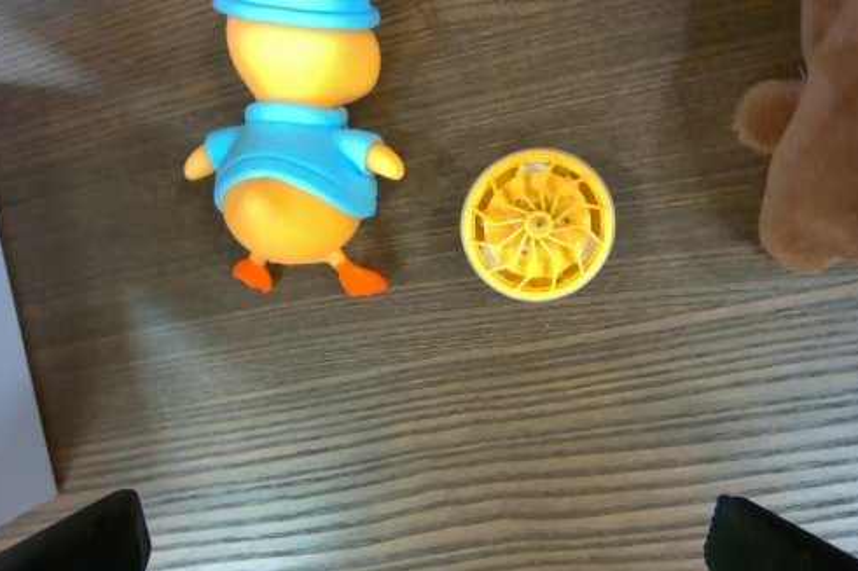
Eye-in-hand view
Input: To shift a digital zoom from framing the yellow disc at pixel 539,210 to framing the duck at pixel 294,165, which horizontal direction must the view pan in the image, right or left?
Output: Left.
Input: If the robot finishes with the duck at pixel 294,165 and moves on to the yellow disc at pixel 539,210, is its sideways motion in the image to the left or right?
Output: Right.
